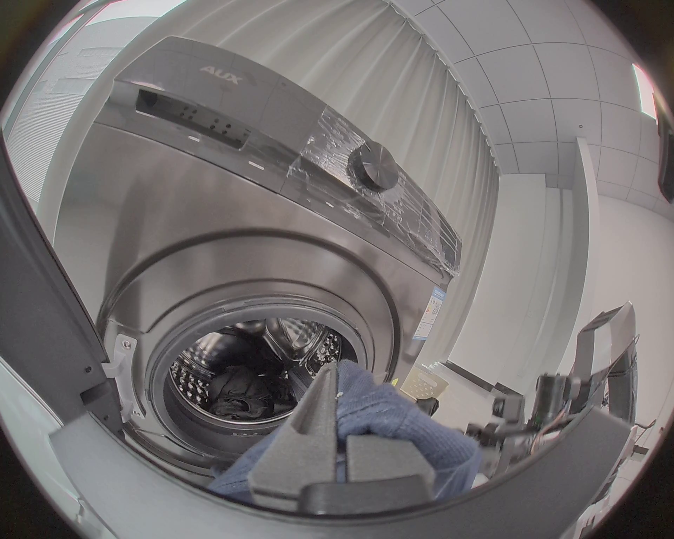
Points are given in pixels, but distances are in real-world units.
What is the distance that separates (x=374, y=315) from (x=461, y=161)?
1.713 metres

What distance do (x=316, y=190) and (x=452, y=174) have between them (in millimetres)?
1511

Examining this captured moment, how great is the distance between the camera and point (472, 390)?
1.418m

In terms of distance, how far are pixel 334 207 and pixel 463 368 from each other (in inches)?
101.59

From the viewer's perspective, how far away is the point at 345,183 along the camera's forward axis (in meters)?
0.174

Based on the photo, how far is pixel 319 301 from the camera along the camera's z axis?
0.212 m

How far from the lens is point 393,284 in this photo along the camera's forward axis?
0.255m

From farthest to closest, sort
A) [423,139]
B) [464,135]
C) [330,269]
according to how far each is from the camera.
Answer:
[464,135], [423,139], [330,269]

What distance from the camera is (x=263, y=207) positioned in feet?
0.493

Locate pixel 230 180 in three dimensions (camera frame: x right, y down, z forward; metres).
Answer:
(-0.089, -0.074, 0.131)

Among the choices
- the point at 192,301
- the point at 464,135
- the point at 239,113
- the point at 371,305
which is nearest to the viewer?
the point at 239,113

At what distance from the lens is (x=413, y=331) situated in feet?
1.040

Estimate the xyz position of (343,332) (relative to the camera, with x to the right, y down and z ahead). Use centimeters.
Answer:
(0.9, 8.4, 23.2)

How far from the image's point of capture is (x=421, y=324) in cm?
32.7

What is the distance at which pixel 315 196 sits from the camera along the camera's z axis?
0.169m

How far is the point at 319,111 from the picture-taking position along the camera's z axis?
15.3 centimetres

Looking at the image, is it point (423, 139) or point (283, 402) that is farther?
point (423, 139)

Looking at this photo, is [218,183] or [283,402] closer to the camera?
[218,183]

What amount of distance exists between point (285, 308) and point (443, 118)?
1.703 m

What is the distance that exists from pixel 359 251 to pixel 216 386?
46.0cm

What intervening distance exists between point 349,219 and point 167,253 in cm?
18.0

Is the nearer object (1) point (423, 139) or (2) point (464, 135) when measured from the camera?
(1) point (423, 139)

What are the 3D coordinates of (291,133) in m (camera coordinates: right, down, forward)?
(-0.040, -0.122, 0.138)
